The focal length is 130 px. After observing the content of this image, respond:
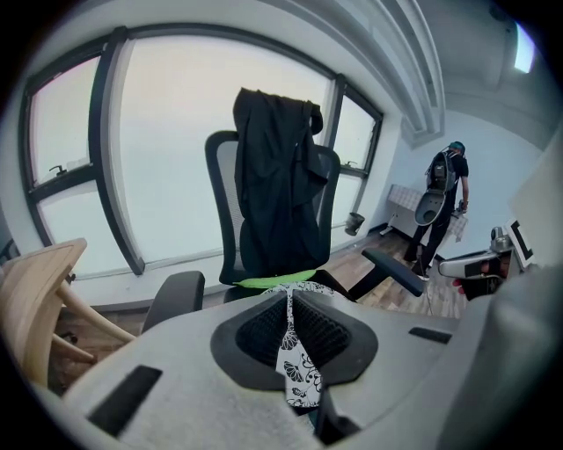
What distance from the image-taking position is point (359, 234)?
1.774m

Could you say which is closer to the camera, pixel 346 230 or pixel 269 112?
pixel 269 112

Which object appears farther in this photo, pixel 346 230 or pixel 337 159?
pixel 346 230

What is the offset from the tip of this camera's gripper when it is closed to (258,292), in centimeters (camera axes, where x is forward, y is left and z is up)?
(36.0, 10.6, -19.7)

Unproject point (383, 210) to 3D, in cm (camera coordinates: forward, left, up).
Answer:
(184.0, -160.2, 25.7)

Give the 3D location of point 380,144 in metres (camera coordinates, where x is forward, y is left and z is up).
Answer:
(1.366, -1.271, 1.085)

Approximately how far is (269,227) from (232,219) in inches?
4.94

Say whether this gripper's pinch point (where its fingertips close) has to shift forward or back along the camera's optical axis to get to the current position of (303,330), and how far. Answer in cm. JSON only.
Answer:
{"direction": "back", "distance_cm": 2.2}

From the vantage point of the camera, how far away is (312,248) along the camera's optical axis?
526 millimetres

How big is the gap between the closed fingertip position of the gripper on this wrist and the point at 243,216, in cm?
35.5

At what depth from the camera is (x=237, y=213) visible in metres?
0.422

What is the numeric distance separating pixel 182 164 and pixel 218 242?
0.683 m

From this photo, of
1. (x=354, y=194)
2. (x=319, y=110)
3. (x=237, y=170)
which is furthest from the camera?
(x=354, y=194)

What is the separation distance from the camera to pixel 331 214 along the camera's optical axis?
0.552m

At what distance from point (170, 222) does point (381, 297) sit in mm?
1861

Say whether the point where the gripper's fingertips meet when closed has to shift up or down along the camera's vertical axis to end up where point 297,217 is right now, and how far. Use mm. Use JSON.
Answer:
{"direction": "up", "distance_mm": 86}

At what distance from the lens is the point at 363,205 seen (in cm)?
173.5

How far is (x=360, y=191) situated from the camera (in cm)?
172.2

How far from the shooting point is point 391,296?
0.962m

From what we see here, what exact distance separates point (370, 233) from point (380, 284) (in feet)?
3.597

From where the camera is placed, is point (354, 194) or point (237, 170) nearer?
point (237, 170)

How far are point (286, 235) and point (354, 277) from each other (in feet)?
3.533

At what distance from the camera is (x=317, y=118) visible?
455 mm

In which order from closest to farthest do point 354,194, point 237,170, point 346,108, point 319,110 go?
1. point 237,170
2. point 319,110
3. point 346,108
4. point 354,194

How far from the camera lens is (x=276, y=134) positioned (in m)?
0.426

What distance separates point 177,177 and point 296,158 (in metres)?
0.801

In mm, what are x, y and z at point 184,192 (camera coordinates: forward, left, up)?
(782, 692, 239)
